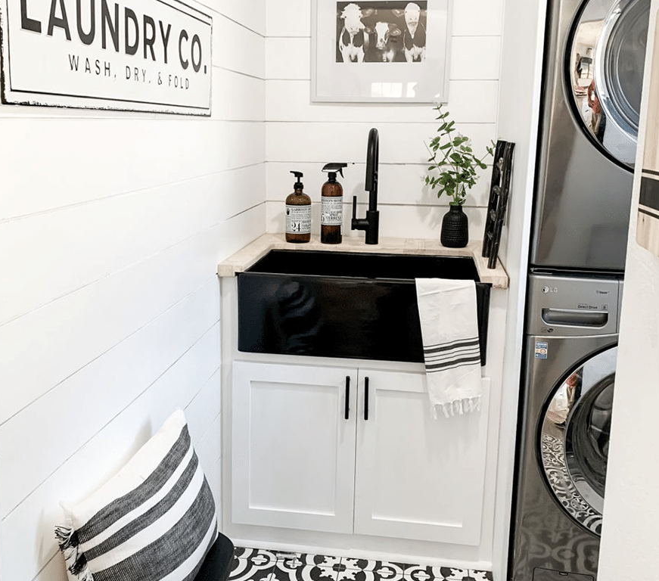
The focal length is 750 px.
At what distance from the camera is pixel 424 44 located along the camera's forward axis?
272 cm

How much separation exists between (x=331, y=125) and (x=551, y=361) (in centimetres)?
125

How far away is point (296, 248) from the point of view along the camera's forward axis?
8.91ft

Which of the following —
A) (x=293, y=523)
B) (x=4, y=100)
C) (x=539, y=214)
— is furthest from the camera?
(x=293, y=523)

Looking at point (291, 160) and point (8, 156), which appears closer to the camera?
point (8, 156)

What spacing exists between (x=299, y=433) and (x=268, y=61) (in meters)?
1.39

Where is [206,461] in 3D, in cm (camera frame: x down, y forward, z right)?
(52, 229, -38)

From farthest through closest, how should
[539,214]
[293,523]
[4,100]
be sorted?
[293,523] → [539,214] → [4,100]

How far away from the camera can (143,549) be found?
1.47 m

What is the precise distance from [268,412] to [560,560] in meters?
0.99

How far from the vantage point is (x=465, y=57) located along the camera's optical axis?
8.93 ft

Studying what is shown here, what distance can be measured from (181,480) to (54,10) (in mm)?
1007

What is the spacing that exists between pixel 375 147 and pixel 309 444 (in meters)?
1.03

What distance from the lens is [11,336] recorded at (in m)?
1.22

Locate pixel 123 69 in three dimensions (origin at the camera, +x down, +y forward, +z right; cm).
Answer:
(-46, 158, -43)

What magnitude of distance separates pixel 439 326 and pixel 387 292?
0.61 ft

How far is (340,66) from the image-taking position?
2778 mm

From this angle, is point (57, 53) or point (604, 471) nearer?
point (57, 53)

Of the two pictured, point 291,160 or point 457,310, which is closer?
point 457,310

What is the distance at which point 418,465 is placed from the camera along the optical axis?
2.38 meters

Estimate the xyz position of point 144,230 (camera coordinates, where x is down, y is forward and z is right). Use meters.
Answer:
(-0.14, 1.74, -0.43)

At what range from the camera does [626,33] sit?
1934 mm

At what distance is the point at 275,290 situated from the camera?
230 cm
